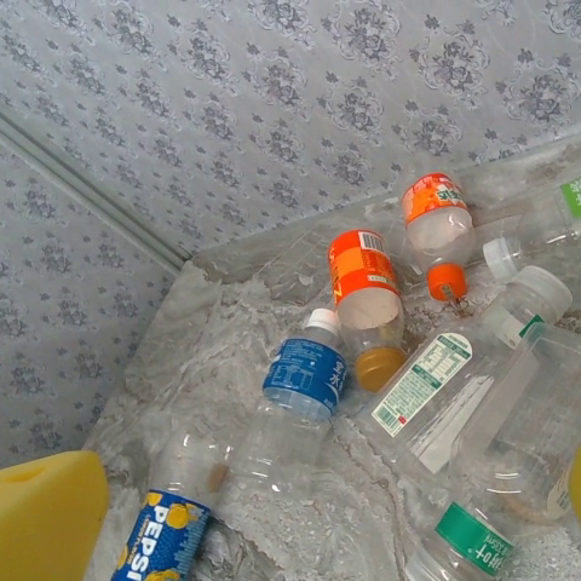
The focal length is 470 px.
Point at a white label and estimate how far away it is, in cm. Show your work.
Position in the image: (437, 363)
Edges: (379, 424), (464, 336)
Size in pixels = sqrt((464 - 379)^2 + (424 - 336)^2) = 122 px
Actual size: about 7.8 cm
Depth = focal length * actual size / size in pixels = 470 * 7.8 / 122 = 30.0 cm
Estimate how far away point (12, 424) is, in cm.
65.7
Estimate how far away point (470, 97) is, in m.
0.458
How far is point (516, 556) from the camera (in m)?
0.266
